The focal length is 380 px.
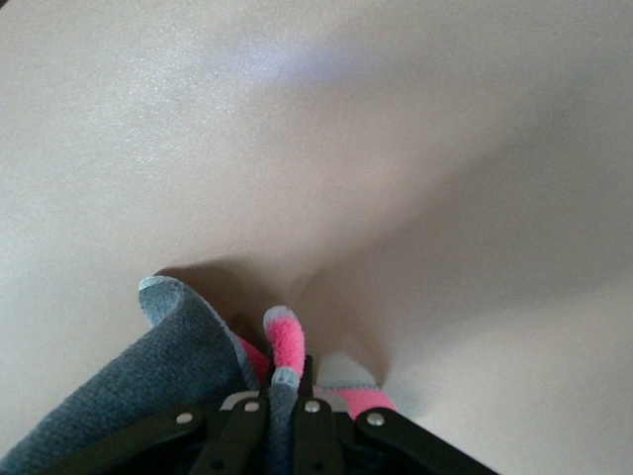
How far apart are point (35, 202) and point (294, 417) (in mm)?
150

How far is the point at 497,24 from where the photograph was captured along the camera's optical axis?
0.451ft

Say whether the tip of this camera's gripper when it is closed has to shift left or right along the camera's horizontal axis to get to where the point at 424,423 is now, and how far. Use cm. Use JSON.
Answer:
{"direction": "right", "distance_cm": 6.9}

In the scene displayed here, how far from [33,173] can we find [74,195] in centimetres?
1.9

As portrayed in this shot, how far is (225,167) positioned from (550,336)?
0.569ft

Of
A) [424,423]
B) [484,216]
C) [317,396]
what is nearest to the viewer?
[317,396]

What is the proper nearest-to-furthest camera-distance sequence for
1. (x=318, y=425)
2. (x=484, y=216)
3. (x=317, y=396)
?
(x=318, y=425), (x=317, y=396), (x=484, y=216)

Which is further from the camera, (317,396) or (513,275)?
(513,275)

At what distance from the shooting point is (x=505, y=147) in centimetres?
15.4

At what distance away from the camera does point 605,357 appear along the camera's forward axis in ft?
0.62

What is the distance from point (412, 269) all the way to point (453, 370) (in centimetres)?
6.3

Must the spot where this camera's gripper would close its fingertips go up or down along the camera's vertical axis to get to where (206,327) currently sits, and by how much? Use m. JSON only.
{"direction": "up", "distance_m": 0.023}

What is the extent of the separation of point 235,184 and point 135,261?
6.3cm

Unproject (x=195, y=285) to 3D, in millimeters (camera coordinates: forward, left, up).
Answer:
(183, 59, -22)

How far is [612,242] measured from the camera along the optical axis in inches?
6.56

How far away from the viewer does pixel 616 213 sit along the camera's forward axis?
0.530 feet

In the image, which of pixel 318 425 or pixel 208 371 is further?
pixel 208 371

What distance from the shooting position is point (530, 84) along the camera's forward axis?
0.474ft

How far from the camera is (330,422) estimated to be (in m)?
0.11

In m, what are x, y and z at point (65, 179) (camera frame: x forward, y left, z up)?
(0.166, 0.111, 0.026)

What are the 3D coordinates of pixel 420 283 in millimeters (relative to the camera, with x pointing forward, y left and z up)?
(178, -47, -21)

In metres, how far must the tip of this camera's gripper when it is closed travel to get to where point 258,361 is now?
0.02

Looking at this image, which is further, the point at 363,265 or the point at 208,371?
the point at 363,265

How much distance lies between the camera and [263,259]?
0.18 meters

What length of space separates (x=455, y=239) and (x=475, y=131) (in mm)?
47

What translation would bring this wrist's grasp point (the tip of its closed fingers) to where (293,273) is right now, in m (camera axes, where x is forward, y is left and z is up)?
(0.015, 0.001, 0.044)

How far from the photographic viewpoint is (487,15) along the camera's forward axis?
0.14 meters
